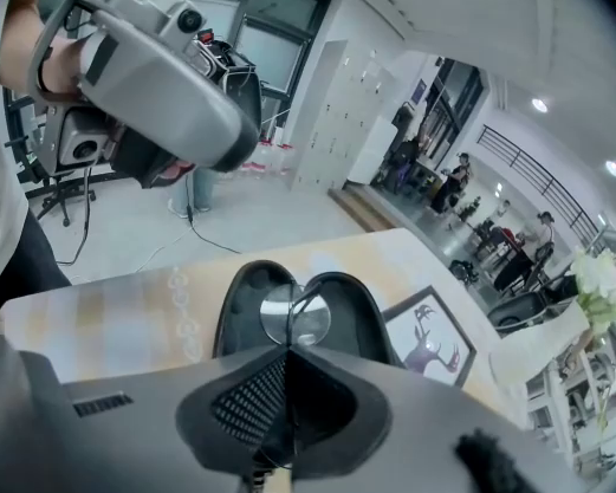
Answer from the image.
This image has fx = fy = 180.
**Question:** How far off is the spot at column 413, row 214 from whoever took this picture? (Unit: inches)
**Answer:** 110.1 in

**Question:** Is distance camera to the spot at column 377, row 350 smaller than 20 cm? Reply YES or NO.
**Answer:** YES

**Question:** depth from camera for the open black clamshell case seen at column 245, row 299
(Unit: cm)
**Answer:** 14.5 cm

